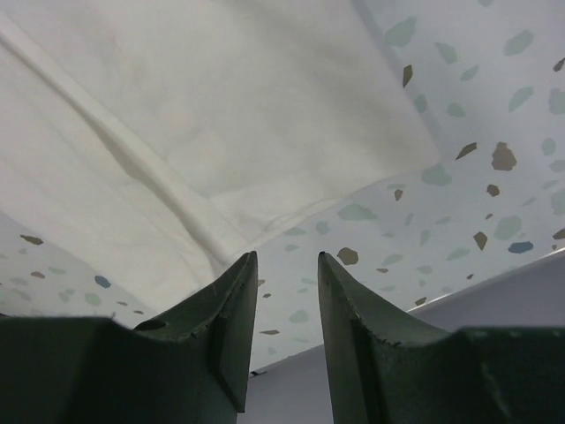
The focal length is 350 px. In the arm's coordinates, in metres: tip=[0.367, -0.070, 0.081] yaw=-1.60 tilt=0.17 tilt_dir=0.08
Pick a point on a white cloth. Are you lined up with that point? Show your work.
White cloth: at (177, 130)
Going straight down, the gripper lands at: (289, 167)
Gap right in the image ≈ -0.062 m
Gap up in the image ≈ 0.023 m
Image right, in the arm's axes = (cos(yaw), sin(yaw)) = (cos(-1.60), sin(-1.60)) = (-0.029, -1.000)
Image up, in the arm's axes = (-sin(yaw), cos(yaw)) = (1.000, -0.029)
Move = gap right × image right + gap up × image up = -0.062 × (-0.029, -1.000) + 0.023 × (1.000, -0.029) = (0.025, 0.061) m
New position = tip + move = (0.367, -0.070) + (0.025, 0.061) = (0.392, -0.009) m
Distance to move = √(0.025² + 0.061²) = 0.066 m
Lined up (within 0.02 m)? 0.066 ≥ 0.02, so no
